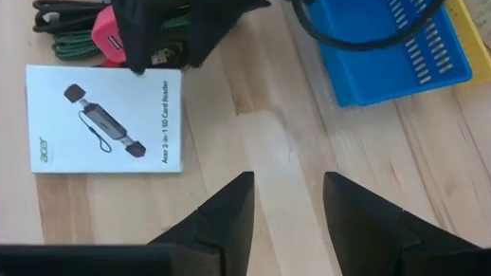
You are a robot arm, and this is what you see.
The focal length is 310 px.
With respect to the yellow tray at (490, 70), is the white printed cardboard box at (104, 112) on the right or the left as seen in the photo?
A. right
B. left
B. left
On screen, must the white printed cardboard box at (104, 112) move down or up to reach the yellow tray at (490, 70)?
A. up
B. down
A. up
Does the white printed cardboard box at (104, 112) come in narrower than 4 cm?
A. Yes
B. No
B. No
